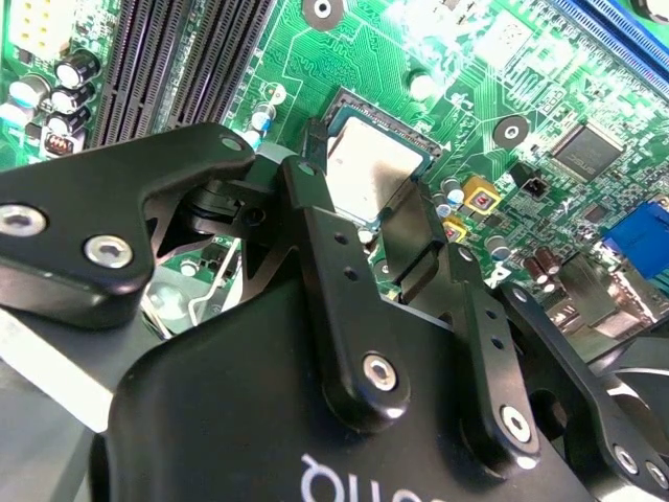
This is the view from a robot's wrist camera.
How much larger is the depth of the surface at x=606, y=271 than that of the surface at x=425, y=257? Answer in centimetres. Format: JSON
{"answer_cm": 4.6}
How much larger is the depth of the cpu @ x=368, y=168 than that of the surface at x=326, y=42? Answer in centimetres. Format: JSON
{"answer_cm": 2.1}
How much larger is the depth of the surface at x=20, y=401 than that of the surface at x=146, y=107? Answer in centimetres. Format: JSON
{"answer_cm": 8.4}
